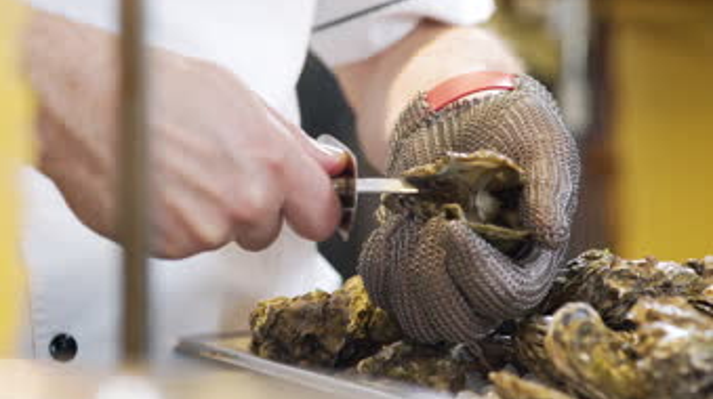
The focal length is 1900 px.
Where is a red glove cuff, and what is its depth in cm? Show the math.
Location: (467, 87)
Edge pixels: (425, 99), (516, 76)
Apparent size = √((516 - 425)² + (99 - 76)²) = 94 px
Actual size ≈ 4.3 cm
Depth = focal length · actual size / apparent size = 1900 · 4.3 / 94 = 86.9 cm
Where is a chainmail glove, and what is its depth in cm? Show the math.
Location: (444, 246)
Edge pixels: (419, 341), (535, 80)
Apparent size = √((535 - 419)² + (341 - 80)²) = 286 px
Actual size ≈ 12.3 cm
Depth = focal length · actual size / apparent size = 1900 · 12.3 / 286 = 81.7 cm
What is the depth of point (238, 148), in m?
0.845
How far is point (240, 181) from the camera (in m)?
0.850
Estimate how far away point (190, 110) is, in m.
0.838
